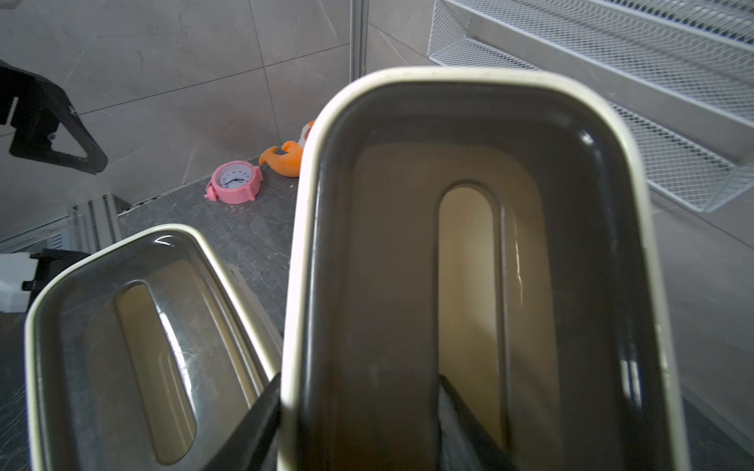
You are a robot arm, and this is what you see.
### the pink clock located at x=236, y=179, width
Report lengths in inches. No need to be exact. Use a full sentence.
Measured across, the pink clock located at x=236, y=179 comes to 4 inches.

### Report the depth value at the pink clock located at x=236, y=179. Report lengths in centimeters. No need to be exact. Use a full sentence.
The z-distance from the camera to the pink clock located at x=236, y=179 is 65 centimeters.

